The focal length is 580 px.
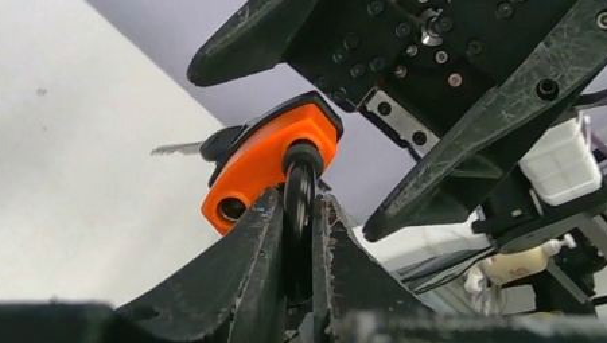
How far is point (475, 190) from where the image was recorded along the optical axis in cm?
22.6

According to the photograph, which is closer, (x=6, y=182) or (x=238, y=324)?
(x=238, y=324)

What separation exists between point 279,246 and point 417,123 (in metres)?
0.147

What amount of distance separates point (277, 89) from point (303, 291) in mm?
786

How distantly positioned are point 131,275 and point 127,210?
3.26 inches

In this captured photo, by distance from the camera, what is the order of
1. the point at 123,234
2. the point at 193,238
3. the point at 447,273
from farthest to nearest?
the point at 447,273 → the point at 193,238 → the point at 123,234

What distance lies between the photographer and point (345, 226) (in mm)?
116

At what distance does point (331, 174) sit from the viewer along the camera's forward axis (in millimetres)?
974

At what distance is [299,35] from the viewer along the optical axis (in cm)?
23.9

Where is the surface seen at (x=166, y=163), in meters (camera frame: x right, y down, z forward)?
(-0.185, -0.012, 0.794)

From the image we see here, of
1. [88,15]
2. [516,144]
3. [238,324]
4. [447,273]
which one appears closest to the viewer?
[238,324]

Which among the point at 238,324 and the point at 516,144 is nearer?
the point at 238,324

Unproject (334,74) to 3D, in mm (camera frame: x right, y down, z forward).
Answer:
(13, -42, 248)

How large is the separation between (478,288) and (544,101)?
1063 mm

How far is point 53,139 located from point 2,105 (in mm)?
67

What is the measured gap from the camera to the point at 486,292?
47.62 inches

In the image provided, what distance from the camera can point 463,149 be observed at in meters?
0.187

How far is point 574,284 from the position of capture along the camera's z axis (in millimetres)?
1489

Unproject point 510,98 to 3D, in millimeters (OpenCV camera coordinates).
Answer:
(71, -25, 195)

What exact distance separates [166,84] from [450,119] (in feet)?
2.259

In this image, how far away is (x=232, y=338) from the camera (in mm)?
65

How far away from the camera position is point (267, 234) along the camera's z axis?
11.1 cm

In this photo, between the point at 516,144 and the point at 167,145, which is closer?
the point at 516,144
